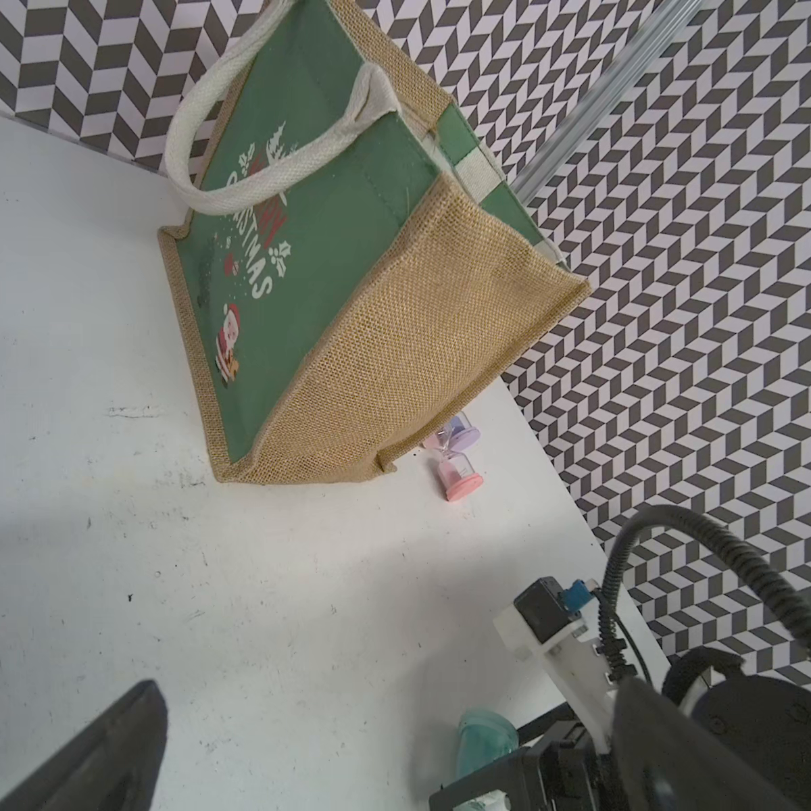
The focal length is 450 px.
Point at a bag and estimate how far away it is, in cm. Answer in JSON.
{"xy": [363, 282], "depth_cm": 23.1}
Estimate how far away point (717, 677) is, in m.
0.188
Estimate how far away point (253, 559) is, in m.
0.307
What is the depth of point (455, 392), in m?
0.368
